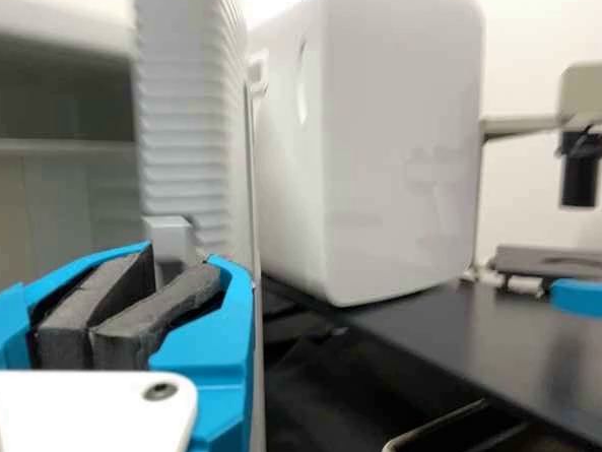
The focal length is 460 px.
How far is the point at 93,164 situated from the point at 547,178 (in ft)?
3.396

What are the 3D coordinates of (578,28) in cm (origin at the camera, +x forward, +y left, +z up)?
(101.6, -61.3, 43.6)

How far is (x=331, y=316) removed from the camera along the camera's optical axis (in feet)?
1.579

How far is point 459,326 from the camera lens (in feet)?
1.482

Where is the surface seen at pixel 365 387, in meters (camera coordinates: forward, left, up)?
(0.544, -0.077, -0.191)

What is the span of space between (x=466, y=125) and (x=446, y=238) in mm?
142

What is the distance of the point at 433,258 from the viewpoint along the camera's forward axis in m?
0.568

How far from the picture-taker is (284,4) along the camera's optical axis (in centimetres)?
46.7

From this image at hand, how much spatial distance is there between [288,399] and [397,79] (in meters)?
0.367

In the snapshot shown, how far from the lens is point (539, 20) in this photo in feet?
3.510

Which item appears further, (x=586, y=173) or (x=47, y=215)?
(x=586, y=173)

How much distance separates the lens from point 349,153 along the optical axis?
465 mm

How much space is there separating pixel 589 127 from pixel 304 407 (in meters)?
0.525

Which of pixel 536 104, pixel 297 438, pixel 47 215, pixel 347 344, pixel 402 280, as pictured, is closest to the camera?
pixel 47 215

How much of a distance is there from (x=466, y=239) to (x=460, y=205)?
0.162ft

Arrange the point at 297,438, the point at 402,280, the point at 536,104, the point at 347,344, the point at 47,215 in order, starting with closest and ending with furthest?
1. the point at 47,215
2. the point at 297,438
3. the point at 402,280
4. the point at 347,344
5. the point at 536,104

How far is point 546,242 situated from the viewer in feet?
3.600

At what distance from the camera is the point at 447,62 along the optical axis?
20.83 inches

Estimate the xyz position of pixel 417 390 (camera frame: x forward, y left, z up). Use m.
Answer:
(0.542, -0.138, -0.194)

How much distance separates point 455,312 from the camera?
495mm

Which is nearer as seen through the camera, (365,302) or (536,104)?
(365,302)

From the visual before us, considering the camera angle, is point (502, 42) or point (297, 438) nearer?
point (297, 438)

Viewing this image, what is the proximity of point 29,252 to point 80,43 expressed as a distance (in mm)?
176
